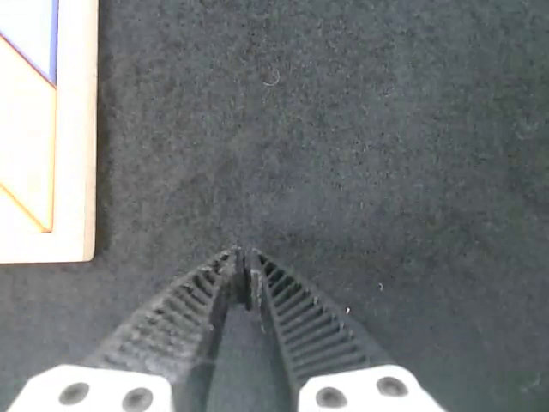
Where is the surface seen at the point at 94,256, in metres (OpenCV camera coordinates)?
(-0.064, 0.020, 0.144)

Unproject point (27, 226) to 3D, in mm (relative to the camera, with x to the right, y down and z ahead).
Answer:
(-87, 9, 142)

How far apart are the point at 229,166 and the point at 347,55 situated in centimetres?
6.0

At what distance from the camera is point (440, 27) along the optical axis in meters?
0.144

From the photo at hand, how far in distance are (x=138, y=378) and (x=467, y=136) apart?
0.429 feet

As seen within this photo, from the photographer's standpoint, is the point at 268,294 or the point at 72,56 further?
the point at 72,56

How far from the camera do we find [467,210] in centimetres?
14.0

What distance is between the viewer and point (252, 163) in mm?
144

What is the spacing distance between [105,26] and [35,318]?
0.112 metres

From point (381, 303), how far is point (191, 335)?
0.078 m

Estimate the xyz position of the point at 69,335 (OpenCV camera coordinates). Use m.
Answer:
(-0.072, 0.049, 0.142)

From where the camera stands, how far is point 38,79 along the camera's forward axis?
0.145 m

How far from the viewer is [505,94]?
142 mm

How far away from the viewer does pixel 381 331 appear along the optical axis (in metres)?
0.140

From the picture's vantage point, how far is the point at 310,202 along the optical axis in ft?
0.468

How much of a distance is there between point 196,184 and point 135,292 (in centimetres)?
4.5

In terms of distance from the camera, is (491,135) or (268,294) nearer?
(268,294)

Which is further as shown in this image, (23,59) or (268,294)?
(23,59)

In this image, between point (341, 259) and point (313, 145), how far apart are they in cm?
4.3

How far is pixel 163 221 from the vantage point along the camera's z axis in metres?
0.144

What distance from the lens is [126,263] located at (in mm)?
143
